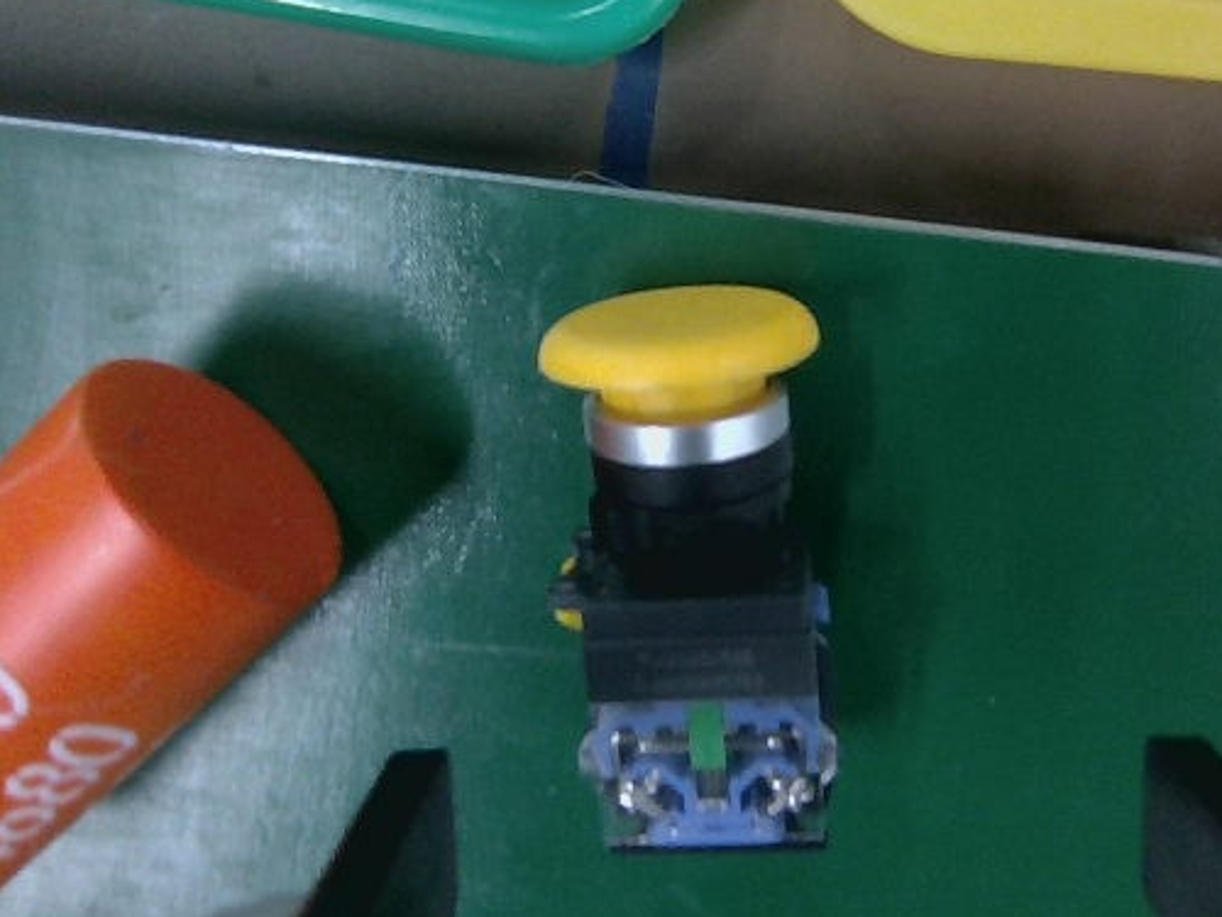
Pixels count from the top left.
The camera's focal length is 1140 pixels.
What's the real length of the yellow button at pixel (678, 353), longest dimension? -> Roughly 3.7 centimetres.
